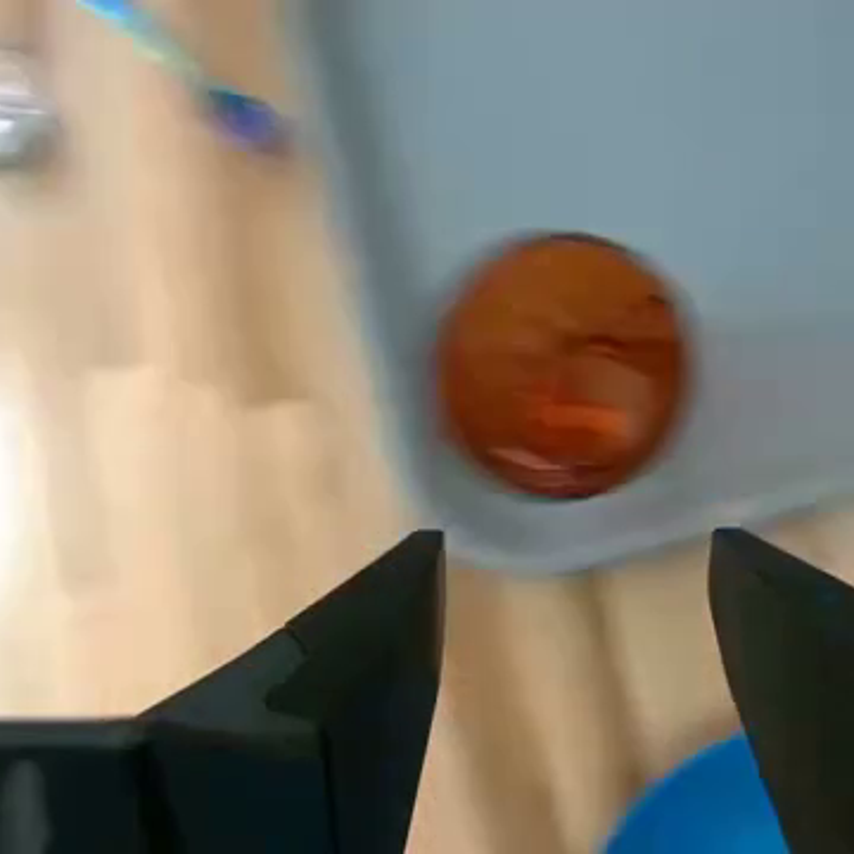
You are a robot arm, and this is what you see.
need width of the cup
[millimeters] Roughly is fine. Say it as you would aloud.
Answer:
Eighty-eight millimetres
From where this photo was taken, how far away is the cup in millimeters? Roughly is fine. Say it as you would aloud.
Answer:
Two hundred sixty-seven millimetres
